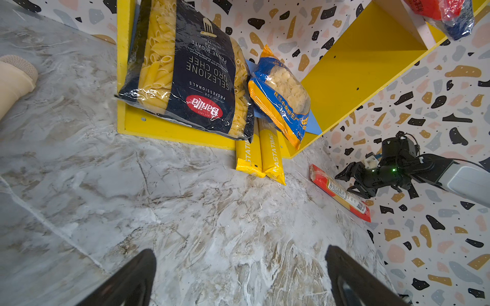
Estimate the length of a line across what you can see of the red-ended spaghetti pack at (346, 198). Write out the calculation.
Real span ≈ 29.1 cm
Edges: (310, 171), (370, 216)
Span in pixels = sqrt((370 - 310)^2 + (216 - 171)^2) = 75 px
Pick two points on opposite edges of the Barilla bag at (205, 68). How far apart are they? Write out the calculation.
Real span ≈ 18.8 cm
Edges: (131, 47), (247, 80)
Span in pixels = sqrt((247 - 131)^2 + (80 - 47)^2) = 121 px
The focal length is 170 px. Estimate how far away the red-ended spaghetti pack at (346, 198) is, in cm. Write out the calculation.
Distance = focal length * real span / span in pixels = 170 * 29.1 / 75 = 66.0 cm
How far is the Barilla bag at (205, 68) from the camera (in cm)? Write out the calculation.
Distance = focal length * real span / span in pixels = 170 * 18.8 / 121 = 26.4 cm
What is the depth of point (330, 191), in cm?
60.9
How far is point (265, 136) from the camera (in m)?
0.526
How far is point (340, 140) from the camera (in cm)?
84.8
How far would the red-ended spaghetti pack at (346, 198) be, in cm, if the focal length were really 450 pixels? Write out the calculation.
Distance = focal length * real span / span in pixels = 450 * 29.1 / 75 = 174.6 cm
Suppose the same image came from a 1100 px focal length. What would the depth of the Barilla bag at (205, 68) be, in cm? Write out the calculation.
Distance = focal length * real span / span in pixels = 1100 * 18.8 / 121 = 170.9 cm
